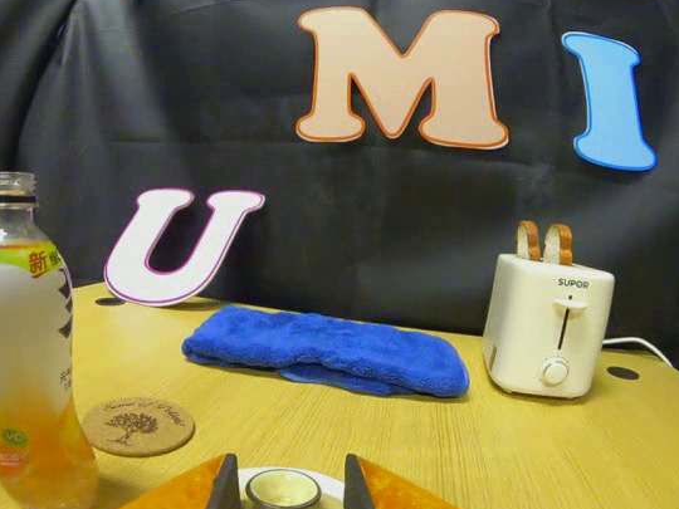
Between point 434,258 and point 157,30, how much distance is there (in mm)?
846

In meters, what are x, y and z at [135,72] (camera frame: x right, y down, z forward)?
(-0.437, -0.472, 0.733)

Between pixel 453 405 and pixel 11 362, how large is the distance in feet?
1.270

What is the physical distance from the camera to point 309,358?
423 millimetres

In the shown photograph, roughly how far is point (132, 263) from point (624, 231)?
2.937ft

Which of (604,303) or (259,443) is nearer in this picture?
(259,443)

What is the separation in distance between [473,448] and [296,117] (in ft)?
2.134

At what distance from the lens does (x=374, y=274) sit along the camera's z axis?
2.272ft

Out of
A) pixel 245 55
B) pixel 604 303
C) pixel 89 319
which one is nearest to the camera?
pixel 604 303

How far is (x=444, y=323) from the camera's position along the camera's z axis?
0.666 metres

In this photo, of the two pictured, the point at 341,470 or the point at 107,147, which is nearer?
the point at 341,470

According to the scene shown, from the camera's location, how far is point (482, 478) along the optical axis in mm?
246

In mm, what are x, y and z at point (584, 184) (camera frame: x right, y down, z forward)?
(416, -142, 590)

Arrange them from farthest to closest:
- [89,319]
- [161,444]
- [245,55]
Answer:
[245,55] > [89,319] > [161,444]

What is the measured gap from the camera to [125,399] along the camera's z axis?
0.315 metres

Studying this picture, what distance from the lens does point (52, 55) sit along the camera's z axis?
735mm

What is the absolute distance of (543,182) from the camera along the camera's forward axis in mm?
610

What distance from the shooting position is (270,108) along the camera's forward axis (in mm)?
711

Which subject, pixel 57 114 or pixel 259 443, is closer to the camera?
pixel 259 443

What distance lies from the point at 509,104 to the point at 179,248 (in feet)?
2.266

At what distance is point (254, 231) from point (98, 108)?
50.8 centimetres

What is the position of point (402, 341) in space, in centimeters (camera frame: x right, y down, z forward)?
(7.7, 11.6, 46.6)

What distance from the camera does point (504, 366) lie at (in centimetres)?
41.4
